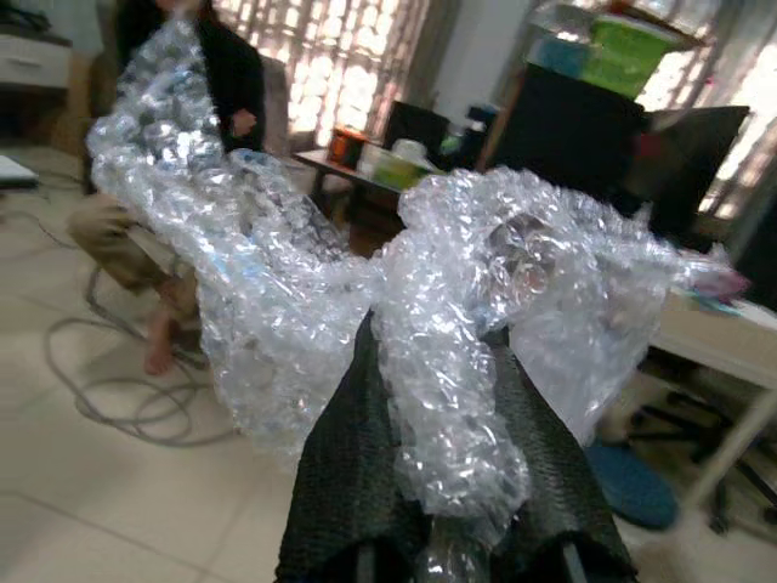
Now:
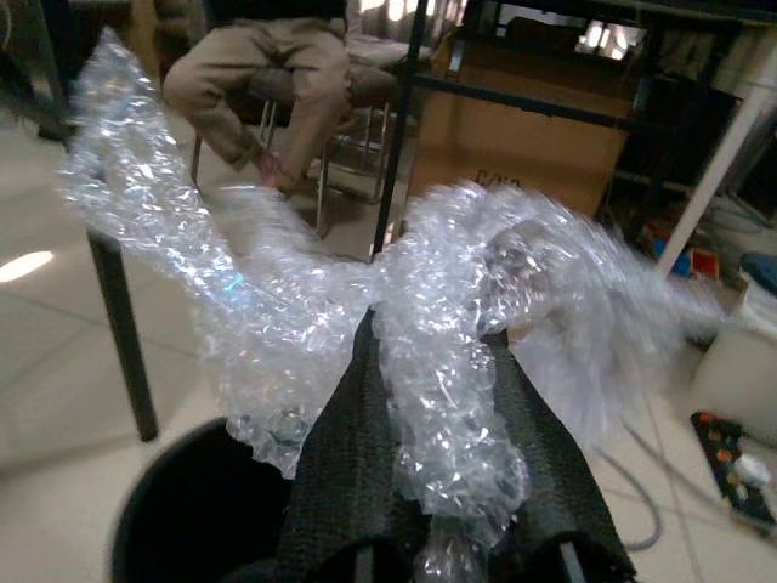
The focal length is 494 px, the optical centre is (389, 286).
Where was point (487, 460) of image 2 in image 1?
on the gripper
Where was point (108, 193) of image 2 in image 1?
moved
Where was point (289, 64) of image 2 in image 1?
hidden
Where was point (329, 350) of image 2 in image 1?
moved
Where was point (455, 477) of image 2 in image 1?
moved
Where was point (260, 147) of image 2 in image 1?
[163, 274]
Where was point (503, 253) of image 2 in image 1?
moved
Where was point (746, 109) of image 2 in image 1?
hidden
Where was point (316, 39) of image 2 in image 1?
hidden
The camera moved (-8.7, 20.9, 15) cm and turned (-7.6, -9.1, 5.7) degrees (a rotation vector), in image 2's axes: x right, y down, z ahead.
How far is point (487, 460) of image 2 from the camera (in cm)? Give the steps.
Same point in image 1: it moves with the camera, so can't triangulate
Estimated depth: about 6.1 cm
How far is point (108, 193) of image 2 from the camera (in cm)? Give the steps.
Same point in image 1: it moved, so can't triangulate
Estimated depth: about 12.9 cm
